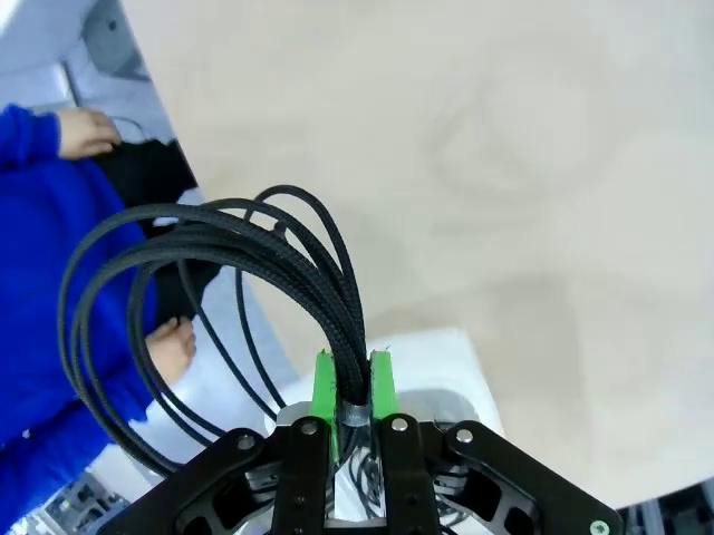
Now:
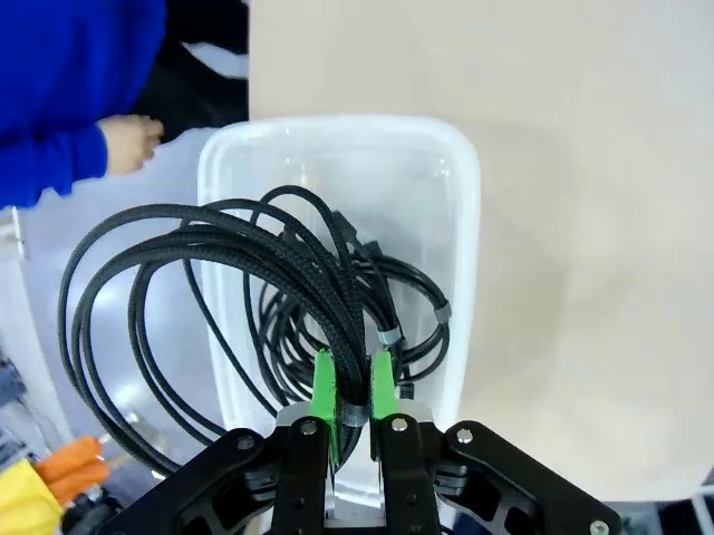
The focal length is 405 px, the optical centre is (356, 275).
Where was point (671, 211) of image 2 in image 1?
[660, 290]
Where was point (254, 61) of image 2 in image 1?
[255, 289]
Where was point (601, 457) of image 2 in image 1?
[657, 469]
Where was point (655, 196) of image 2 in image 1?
[643, 285]
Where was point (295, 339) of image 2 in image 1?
hidden
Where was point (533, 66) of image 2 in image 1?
[502, 223]
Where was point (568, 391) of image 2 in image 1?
[612, 442]
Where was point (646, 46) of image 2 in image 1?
[604, 148]
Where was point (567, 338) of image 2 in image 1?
[598, 412]
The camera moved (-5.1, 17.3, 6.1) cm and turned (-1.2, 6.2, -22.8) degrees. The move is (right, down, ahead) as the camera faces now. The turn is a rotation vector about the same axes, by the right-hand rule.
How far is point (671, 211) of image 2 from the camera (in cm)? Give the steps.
Same point in image 1: (660, 290)
Lens distortion: too large to triangulate
Depth: about 28.5 cm
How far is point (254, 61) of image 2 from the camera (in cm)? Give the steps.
Same point in image 1: (255, 289)
Lens distortion: too large to triangulate
Depth: about 37.1 cm
